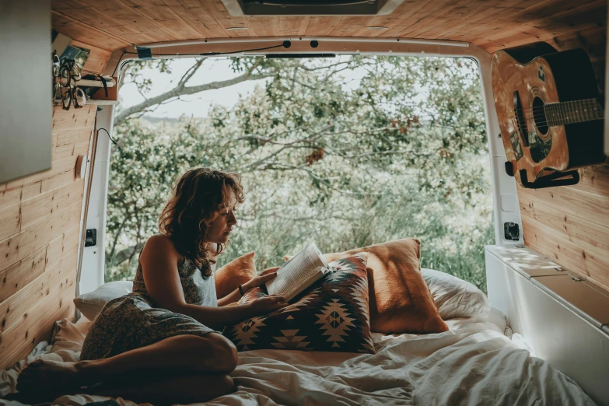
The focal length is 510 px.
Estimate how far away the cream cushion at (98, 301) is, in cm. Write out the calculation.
Edge pixels: (83, 315), (130, 281)
True span ~ 30.9 cm
Span in the image = sqrt((130 - 83)**2 + (315 - 281)**2) = 58 px
Depth = focal length * true span / span in the image = 510 * 30.9 / 58 = 271.7 cm
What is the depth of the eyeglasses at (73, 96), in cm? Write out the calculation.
Edge pixels: (68, 78), (68, 109)
True span ~ 16.0 cm
Span in the image = 109 - 78 = 31 px
Depth = focal length * true span / span in the image = 510 * 16.0 / 31 = 263.2 cm
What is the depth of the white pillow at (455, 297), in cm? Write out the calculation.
Edge pixels: (426, 284), (490, 307)
True span ~ 37.8 cm
Span in the image = sqrt((490 - 426)**2 + (307 - 284)**2) = 68 px
Depth = focal length * true span / span in the image = 510 * 37.8 / 68 = 283.5 cm
